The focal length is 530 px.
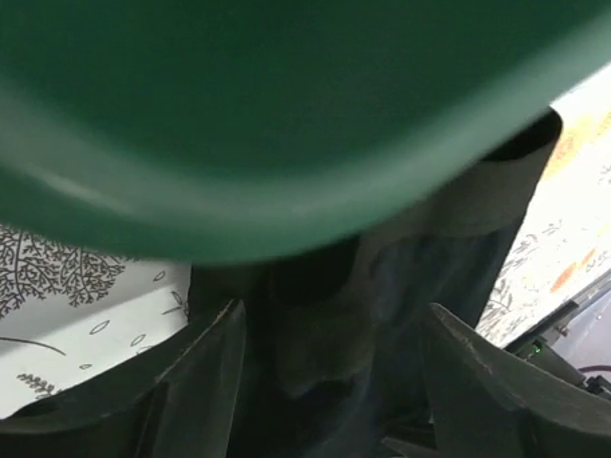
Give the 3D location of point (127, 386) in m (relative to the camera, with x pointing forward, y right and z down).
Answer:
(0.086, -0.029, 0.026)

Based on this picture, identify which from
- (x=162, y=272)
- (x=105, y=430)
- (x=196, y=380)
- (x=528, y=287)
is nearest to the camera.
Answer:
(x=105, y=430)

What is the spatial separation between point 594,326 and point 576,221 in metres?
0.475

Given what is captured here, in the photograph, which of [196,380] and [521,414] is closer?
[521,414]

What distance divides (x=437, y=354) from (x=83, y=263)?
0.089m

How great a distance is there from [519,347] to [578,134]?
0.943ft

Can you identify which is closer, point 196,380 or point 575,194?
point 196,380

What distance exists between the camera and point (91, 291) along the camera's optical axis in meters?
0.139

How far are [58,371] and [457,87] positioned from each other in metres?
0.144

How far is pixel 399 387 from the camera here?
11.33 inches

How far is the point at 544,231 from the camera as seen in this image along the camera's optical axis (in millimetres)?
349

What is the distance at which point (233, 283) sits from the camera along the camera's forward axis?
0.159 m

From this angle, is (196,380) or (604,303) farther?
(604,303)

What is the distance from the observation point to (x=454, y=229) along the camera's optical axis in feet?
0.671

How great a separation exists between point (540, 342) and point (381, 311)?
0.366 metres

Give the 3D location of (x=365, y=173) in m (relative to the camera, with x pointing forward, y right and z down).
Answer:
(0.036, 0.004, -0.004)

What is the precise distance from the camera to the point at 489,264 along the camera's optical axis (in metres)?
0.239

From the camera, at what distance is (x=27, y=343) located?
0.136m

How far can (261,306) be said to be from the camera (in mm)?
167

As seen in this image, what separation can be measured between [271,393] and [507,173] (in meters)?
0.120

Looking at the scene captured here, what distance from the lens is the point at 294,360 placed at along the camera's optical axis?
166 mm

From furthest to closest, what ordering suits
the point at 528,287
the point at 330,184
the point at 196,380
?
the point at 528,287
the point at 196,380
the point at 330,184

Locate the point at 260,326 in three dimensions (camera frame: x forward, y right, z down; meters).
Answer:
(0.172, -0.014, 0.032)
